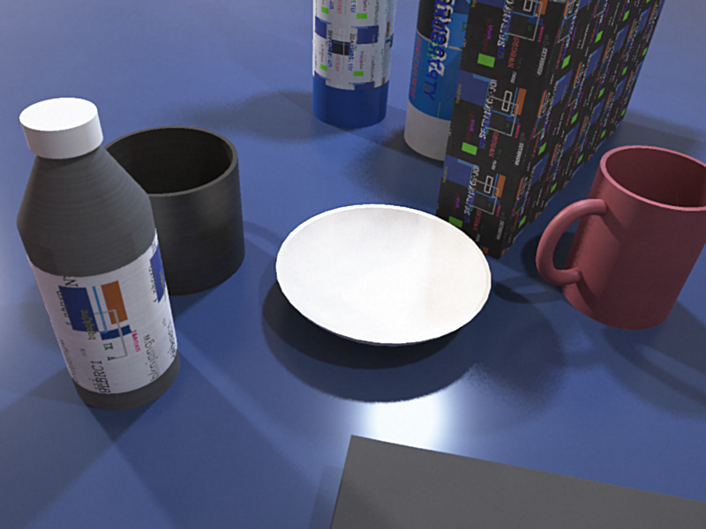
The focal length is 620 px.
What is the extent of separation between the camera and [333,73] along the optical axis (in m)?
0.582

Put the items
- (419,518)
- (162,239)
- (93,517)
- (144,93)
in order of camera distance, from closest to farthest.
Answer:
(419,518)
(93,517)
(162,239)
(144,93)

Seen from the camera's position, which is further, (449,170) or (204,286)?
(449,170)

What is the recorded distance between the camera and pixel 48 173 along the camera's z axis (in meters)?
0.264

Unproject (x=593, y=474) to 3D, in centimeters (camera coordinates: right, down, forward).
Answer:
(12.6, 11.0, 32.7)

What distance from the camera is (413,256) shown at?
0.451 m

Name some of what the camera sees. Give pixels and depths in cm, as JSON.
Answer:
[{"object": "mug", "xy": [193, 215], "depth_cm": 38.2}, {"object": "bowl", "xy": [383, 274], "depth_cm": 43.8}, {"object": "bottle", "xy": [95, 260], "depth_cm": 27.8}]

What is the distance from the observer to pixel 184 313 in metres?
0.404

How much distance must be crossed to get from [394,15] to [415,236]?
23.7 centimetres

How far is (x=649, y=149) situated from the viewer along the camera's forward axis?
0.408 m

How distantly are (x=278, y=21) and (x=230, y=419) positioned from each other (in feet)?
2.123

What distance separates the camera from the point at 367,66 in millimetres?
576

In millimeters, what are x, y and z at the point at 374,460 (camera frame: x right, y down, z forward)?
(10, 92, 292)

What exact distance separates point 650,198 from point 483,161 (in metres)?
0.118

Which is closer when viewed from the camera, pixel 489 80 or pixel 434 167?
pixel 489 80

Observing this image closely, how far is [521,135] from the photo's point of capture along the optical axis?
40.1cm

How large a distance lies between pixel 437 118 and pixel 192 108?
0.820ft

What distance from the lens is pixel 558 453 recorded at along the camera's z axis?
1.102 feet
